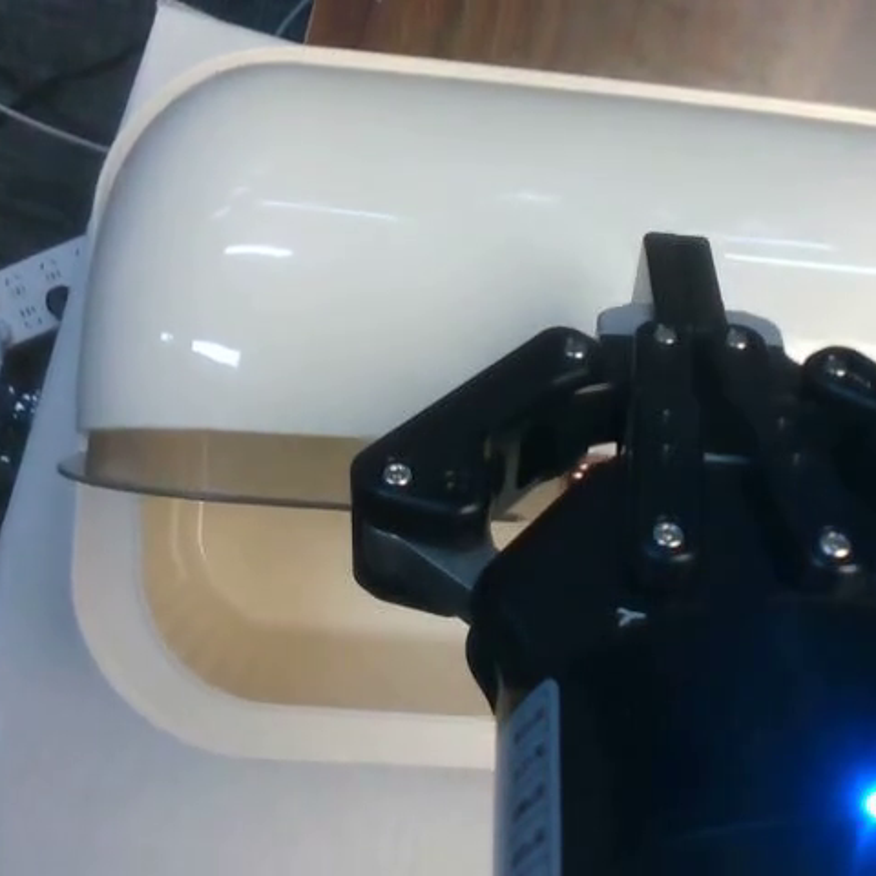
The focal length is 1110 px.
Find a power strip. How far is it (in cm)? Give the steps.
Position in the image: (20, 318)
Endpoints: (14, 265), (43, 333)
Size in the image = √((43 − 14)² + (333 − 265)²) = 74 px
Actual size ≈ 8.6 cm
Depth = focal length × actual size ÷ size in the image = 1110 × 8.6 ÷ 74 = 129.0 cm
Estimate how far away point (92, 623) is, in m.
0.399
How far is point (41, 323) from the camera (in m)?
1.297
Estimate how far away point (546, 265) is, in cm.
32.3
